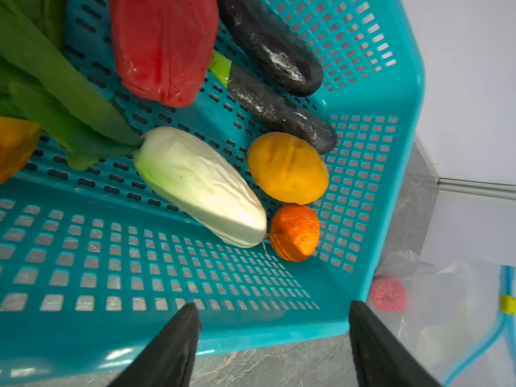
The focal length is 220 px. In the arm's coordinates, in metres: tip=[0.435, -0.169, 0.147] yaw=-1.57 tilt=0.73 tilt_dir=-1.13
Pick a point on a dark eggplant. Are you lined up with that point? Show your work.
Dark eggplant: pixel (277, 52)
Where the gripper would land if lowered vertically: (190, 246)
Gap right in the picture: about 0.082 m
Gap up in the picture: about 0.143 m
Picture right, in the arm's axes = (cos(yaw), sin(yaw)) = (cos(-1.57), sin(-1.57)) = (0.001, -1.000)
Picture up, in the arm's axes = (-sin(yaw), cos(yaw)) = (1.000, 0.001)
Move = gap right * picture right + gap up * picture up = 0.082 * (0.001, -1.000) + 0.143 * (1.000, 0.001) = (0.143, -0.082) m
New position = tip + move = (0.435, -0.169) + (0.143, -0.082) = (0.578, -0.251) m
Length of the move = sqrt(0.143^2 + (-0.082)^2) = 0.165 m
Lined up (within 0.02 m)? 0.165 >= 0.02, so no
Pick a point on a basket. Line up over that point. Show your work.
Basket: pixel (82, 260)
Where the gripper would land if lowered vertically: (190, 246)
Gap right in the picture: about -0.060 m
Gap up in the picture: about 0.016 m, ignoring height (the point only appears below the landing spot because of the viewpoint)
Picture right, in the arm's axes = (cos(yaw), sin(yaw)) = (cos(-1.57), sin(-1.57)) = (0.001, -1.000)
Picture up, in the arm's axes = (-sin(yaw), cos(yaw)) = (1.000, 0.001)
Move = gap right * picture right + gap up * picture up = -0.060 * (0.001, -1.000) + 0.016 * (1.000, 0.001) = (0.016, 0.060) m
New position = tip + move = (0.435, -0.169) + (0.016, 0.060) = (0.451, -0.109) m
Length of the move = sqrt(0.016^2 + 0.060^2) = 0.062 m
Already lined up (within 0.02 m)? 0.062 >= 0.02, so no
